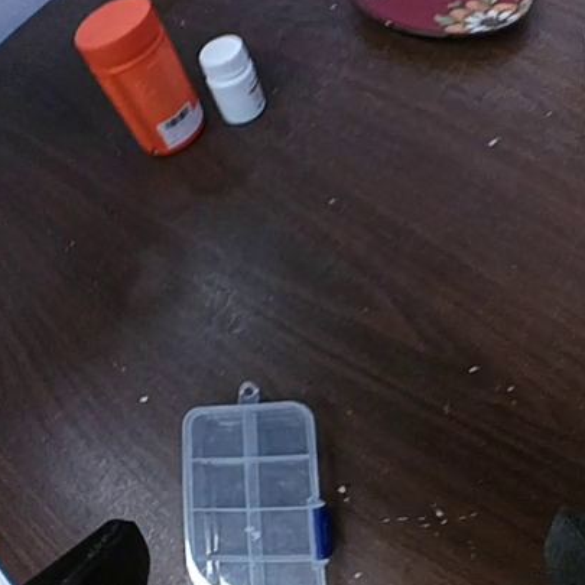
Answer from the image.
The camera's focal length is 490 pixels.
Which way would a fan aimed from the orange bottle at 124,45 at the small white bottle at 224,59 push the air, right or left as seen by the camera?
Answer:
right
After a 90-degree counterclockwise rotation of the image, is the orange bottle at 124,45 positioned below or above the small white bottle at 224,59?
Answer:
below
